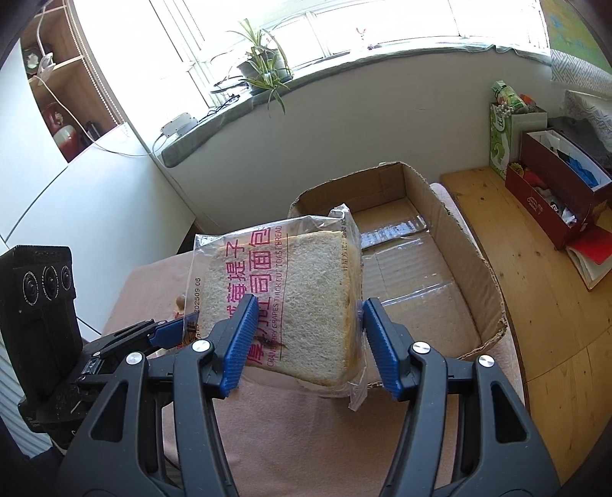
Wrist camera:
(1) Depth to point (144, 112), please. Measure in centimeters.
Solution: 67.0
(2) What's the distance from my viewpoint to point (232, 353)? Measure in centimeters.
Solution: 7.4
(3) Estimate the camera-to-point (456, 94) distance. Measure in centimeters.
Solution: 49.4
